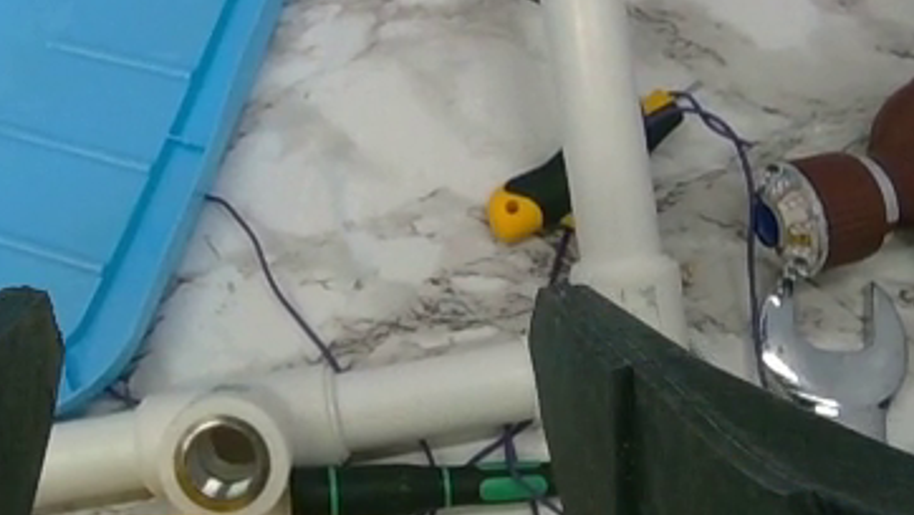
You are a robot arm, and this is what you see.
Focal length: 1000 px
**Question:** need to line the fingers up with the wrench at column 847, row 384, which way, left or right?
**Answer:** right

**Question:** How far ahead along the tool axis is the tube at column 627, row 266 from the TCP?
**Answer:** 3.6 inches

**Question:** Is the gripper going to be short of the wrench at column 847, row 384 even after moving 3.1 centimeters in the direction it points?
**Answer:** yes

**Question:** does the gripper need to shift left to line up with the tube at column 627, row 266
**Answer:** no

